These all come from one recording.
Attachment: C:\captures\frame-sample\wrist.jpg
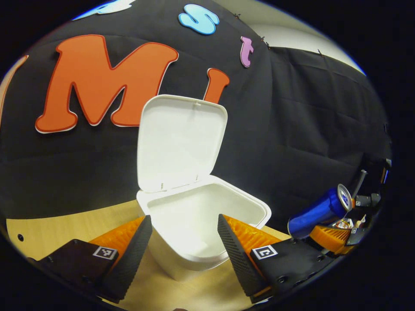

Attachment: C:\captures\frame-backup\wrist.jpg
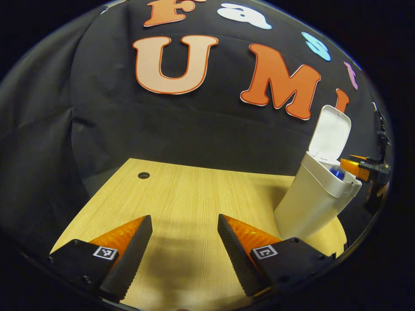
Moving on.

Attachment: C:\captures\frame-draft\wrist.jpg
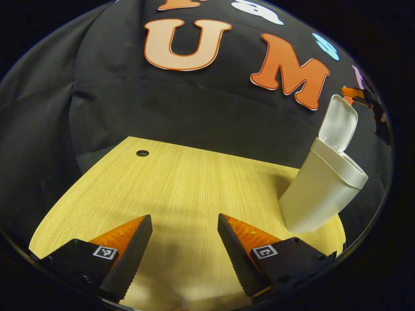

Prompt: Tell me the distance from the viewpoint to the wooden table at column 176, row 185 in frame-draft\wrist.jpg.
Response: About 45 cm from the camera.

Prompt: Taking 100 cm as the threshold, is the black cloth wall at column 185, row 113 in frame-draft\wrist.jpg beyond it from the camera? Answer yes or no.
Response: no

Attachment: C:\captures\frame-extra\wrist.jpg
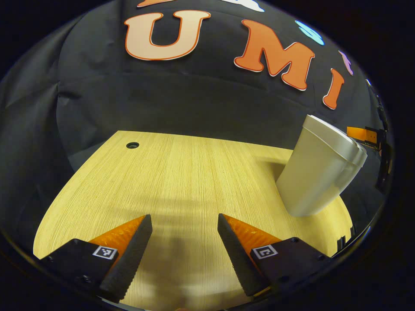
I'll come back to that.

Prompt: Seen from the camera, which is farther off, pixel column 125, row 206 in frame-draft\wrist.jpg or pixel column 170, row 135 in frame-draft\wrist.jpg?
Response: Pixel column 170, row 135 in frame-draft\wrist.jpg, I'd say.

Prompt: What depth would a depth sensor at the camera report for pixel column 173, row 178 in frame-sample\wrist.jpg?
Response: Depth: 33 cm.

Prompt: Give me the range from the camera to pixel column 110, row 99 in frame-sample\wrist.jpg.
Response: Roughly 31 cm from the viewpoint.

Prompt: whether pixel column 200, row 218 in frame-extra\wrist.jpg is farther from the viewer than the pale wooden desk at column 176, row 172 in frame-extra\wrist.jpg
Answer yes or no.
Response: no

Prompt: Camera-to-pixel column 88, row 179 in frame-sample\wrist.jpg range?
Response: Pixel column 88, row 179 in frame-sample\wrist.jpg sits about 35 cm away.

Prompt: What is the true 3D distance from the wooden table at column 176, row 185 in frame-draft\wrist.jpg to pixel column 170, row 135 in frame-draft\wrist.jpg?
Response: Close to 32 cm.

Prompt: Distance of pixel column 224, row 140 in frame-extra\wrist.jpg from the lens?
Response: Pixel column 224, row 140 in frame-extra\wrist.jpg sits about 72 cm away.

